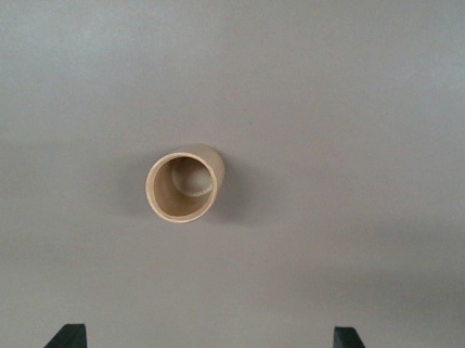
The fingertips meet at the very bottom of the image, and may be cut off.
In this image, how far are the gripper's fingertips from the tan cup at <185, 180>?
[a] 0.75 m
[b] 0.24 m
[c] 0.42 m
[c]

